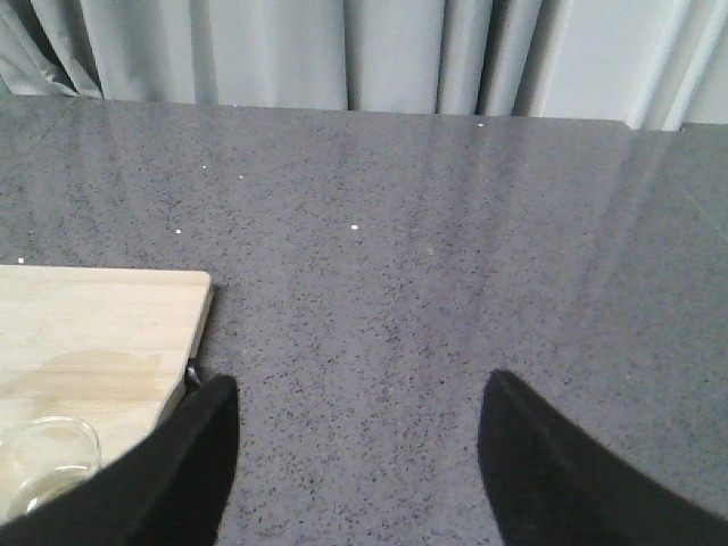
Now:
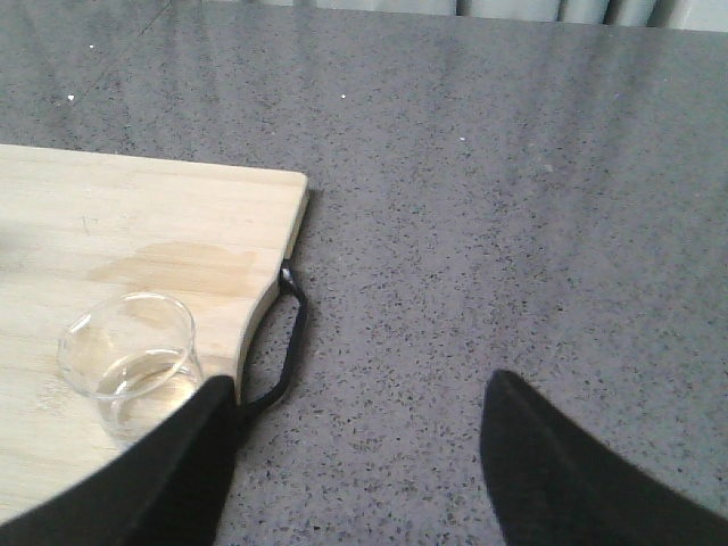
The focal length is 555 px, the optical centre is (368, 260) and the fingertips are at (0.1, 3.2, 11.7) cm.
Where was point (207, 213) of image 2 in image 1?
[113, 319]
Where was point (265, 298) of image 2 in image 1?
[171, 399]
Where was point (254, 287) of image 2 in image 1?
[160, 389]
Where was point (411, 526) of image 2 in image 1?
out of view
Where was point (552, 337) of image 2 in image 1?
[435, 409]
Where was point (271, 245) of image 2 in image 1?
[176, 346]
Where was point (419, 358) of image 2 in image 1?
[319, 442]
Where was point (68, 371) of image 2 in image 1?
out of view
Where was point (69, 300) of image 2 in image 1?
out of view
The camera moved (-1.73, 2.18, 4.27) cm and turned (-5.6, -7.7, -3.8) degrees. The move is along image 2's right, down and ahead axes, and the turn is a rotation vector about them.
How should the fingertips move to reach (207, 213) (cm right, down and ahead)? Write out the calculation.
In image 1: (113, 319)
Lens distortion: small
Without the rotation = (113, 319) rotated by (5.6, 7.7, 3.8) degrees = (198, 249)
Shift in y = 249 − 213 = 36 px
Pixels from centre = 249 − 260 = -11 px
Depth = (focal length × move down − pixels from centre × move ahead) / shift = (555 × 2.18 − (-11) × 4.27) / 36 = (1209.9 − (-46.97)) / 36 = 1256.87 / 36 = 34.9 cm
Right of the camera = (x − centre x) × depth / focal length = (207 − 368) × 34.9 / 555 = -10.1 cm
Down from the camera = (y − centre y) × depth / focal length = (213 − 260) × 34.9 / 555 = -3.0 cm
From the fingertips = (right, down, depth) − fingertips = (-10.1, -3.0, 34.9) − (0.1, 3.2, 11.7) = (-10.2, -6.2, 23.2) cm
Between the fingers? no
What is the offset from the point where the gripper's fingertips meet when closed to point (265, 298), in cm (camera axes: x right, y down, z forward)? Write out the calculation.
In image 1: (171, 399)
Lens distortion: small
Without the rotation = (171, 399) rotated by (5.6, 7.7, 3.8) degrees = (248, 328)
Shift in y = 328 − 298 = 30 px
Pixels from centre = 328 − 260 = 68 px
Depth = (focal length × move down − pixels from centre × move ahead) / shift = (555 × 2.18 − 68 × 4.27) / 30 = (1209.9 − 290.36) / 30 = 919.54 / 30 = 30.7 cm
Right of the camera = (x − centre x) × depth / focal length = (265 − 368) × 30.7 / 555 = -5.7 cm
Down from the camera = (y − centre y) × depth / focal length = (298 − 260) × 30.7 / 555 = 2.1 cm
From the fingertips = (right, down, depth) − fingertips = (-5.7, 2.1, 30.7) − (0.1, 3.2, 11.7) = (-5.8, -1.1, 19.0) cm
Between the fingers? no
